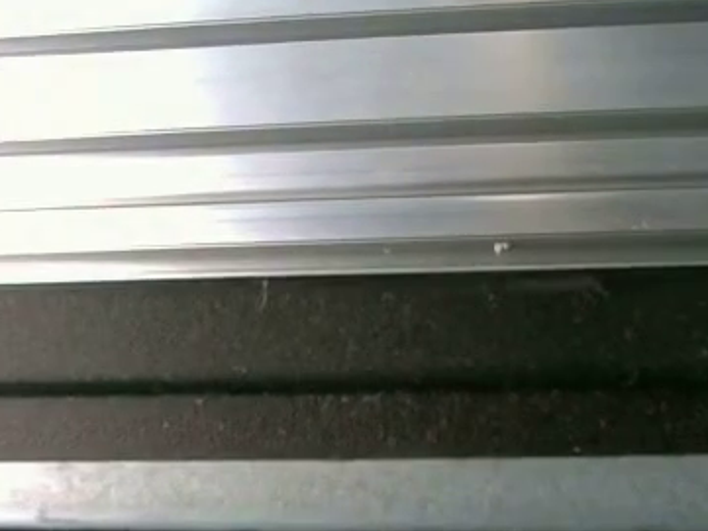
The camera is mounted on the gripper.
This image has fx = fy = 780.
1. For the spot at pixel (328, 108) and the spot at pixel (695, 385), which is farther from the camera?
The spot at pixel (328, 108)
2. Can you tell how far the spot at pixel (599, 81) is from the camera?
24.2 cm
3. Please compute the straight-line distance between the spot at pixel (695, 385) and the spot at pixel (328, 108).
21.6 cm
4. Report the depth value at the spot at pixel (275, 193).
25.4 cm
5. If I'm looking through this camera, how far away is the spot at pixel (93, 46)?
28.1 cm
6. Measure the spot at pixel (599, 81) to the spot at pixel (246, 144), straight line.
11.5 cm
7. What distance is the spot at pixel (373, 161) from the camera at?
25.0 cm
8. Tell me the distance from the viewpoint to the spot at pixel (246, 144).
26.0 cm
